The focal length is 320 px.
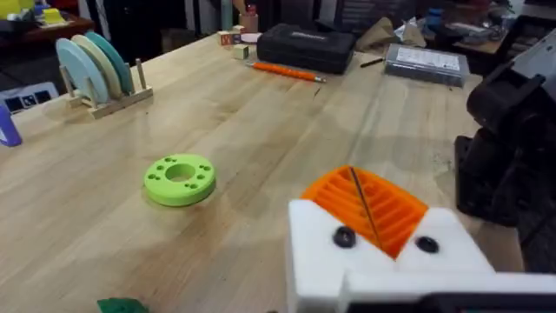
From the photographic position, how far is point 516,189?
0.386 m

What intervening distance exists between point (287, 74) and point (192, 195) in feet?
1.493

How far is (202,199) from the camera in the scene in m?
0.401

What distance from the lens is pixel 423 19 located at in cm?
164.3

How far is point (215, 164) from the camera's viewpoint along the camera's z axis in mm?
460

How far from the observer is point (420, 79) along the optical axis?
78.6 cm

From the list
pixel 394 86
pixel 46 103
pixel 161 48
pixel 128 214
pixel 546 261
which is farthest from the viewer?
pixel 161 48

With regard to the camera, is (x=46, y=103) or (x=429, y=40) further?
(x=429, y=40)

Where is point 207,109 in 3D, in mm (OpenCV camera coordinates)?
(-129, -95, 596)

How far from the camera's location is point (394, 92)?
720 mm

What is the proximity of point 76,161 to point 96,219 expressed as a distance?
0.130 meters

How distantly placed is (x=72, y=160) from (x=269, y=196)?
287 millimetres

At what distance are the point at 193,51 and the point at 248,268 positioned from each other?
0.688m

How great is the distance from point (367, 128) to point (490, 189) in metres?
0.217

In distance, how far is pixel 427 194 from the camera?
0.439 metres

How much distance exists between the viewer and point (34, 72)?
1.685 meters

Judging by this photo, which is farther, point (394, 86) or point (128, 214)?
point (394, 86)

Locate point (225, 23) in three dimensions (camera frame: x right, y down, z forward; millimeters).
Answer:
(-152, -413, 962)

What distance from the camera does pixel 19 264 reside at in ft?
1.026

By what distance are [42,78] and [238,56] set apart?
1477mm

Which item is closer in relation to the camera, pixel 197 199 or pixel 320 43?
pixel 197 199

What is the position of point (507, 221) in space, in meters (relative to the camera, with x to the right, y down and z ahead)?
(0.289, 0.077, 0.394)

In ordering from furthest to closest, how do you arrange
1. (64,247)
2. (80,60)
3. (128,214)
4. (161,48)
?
(161,48)
(80,60)
(128,214)
(64,247)
